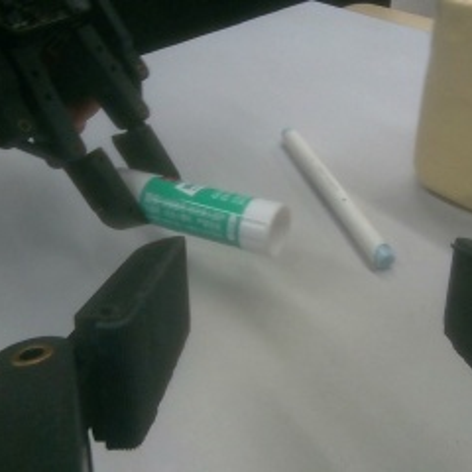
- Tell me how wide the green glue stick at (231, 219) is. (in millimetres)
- 22 mm
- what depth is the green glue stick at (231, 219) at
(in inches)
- 7.4 in
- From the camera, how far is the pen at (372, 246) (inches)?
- 8.9 in
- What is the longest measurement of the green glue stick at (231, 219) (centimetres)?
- 7.7 cm
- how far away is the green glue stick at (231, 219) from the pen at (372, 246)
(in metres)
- 0.080 m
